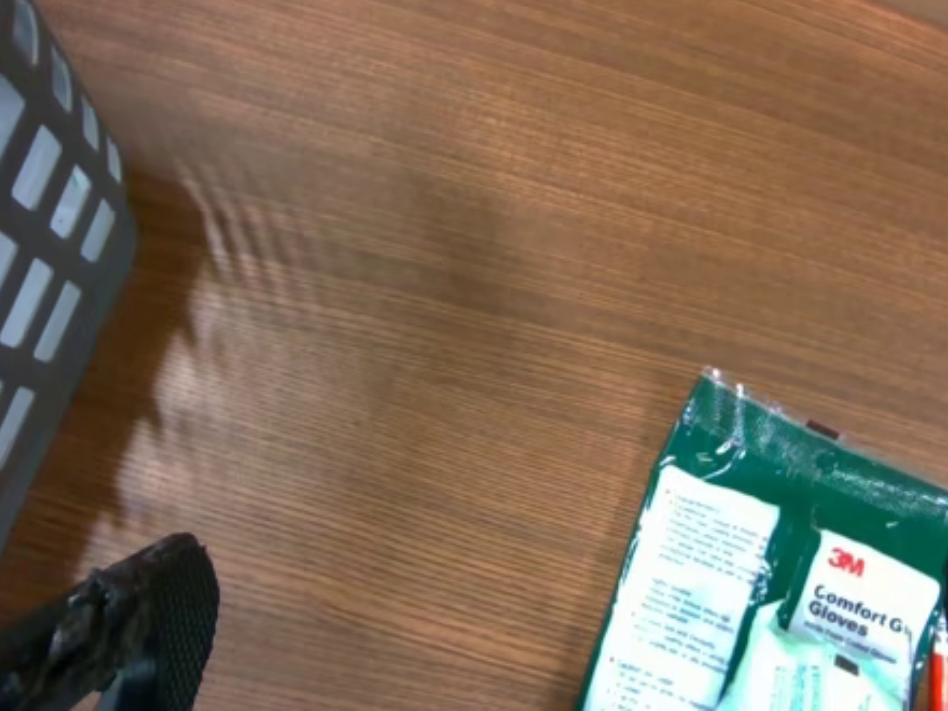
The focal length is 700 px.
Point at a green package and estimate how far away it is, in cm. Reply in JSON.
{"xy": [778, 509], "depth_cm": 29.4}
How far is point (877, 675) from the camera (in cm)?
28.1
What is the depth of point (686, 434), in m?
0.301
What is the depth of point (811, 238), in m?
0.351
